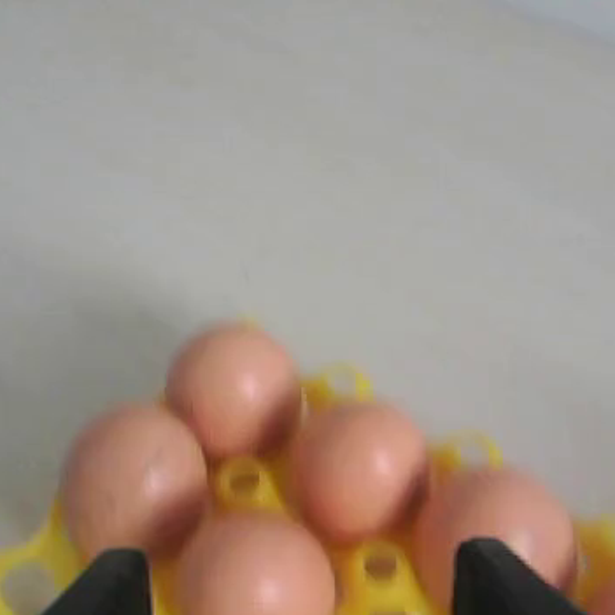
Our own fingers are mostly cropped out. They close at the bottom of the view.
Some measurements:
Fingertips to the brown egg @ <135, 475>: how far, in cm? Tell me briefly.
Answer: I estimate 11.3 cm.
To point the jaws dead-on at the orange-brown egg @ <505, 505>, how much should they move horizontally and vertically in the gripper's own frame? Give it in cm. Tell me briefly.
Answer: Move 5.4 cm to the right and 3.5 cm down.
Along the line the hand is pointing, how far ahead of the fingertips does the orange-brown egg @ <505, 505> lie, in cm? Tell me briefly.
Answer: That'd be 9.0 cm.
